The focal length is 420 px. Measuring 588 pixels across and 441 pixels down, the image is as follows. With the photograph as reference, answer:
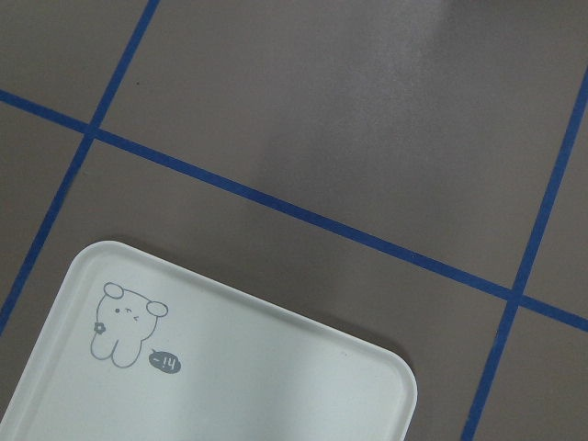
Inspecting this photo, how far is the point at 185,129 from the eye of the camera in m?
0.384

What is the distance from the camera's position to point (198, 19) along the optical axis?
0.395 m

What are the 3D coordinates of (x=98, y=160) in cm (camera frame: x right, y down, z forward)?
(-17.6, -5.3, 38.2)

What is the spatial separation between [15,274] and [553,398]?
0.473 meters

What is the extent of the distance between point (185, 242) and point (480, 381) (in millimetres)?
277

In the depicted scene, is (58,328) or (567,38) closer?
(58,328)

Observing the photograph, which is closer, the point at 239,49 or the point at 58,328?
the point at 58,328

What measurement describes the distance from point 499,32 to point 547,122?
94 mm

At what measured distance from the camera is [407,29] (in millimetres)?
390

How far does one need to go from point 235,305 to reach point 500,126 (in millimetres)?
282

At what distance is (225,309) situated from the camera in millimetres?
362

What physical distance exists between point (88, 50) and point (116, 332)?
0.259 meters

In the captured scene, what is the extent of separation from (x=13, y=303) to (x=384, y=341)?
323 mm

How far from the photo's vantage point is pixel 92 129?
1.264 feet

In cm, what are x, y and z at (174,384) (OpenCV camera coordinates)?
(-10.1, 13.9, 35.6)

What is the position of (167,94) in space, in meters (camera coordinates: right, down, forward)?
(-0.116, -0.114, 0.388)

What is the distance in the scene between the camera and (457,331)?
14.14 inches

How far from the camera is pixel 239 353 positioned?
0.358m

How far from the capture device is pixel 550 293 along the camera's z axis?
361 millimetres

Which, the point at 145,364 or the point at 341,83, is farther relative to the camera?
the point at 341,83

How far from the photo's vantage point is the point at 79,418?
0.354m
